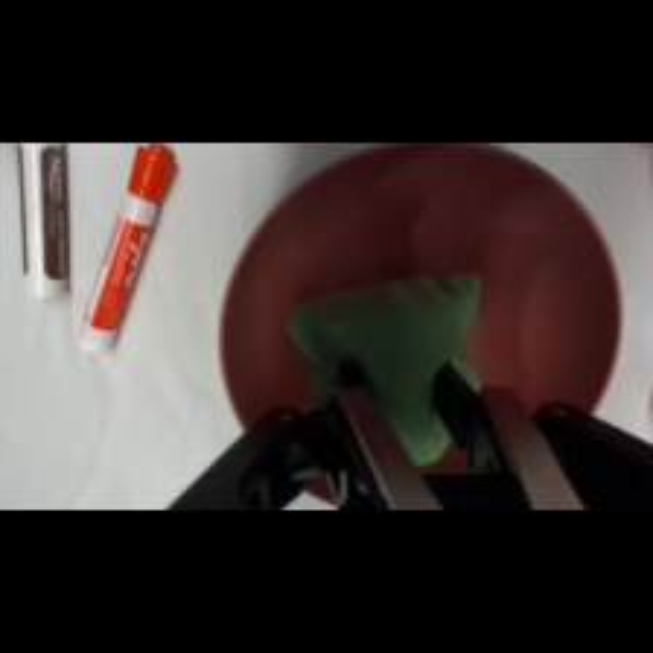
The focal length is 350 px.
Could you estimate how far the spot at column 456, row 295 is from the camera, in mm? Number only.

145

What distance separates the dark marker at column 51, row 217 from the camera, in mm? Number only.

186

Can you estimate how far the green triangle at column 395, row 351 is from the bowl at column 540, row 292, in mm? Number only.

98

Which is nearer in depth, the green triangle at column 395, row 351 or the bowl at column 540, row 292?

green triangle

What distance is the orange marker at column 129, row 246 from the camera at, in mm? Number only.

188

The spot at column 71, row 225 — depth, in mm? Number only.

198

At what distance from the camera does the spot at column 80, row 383 appear, in mm? Number only.

226

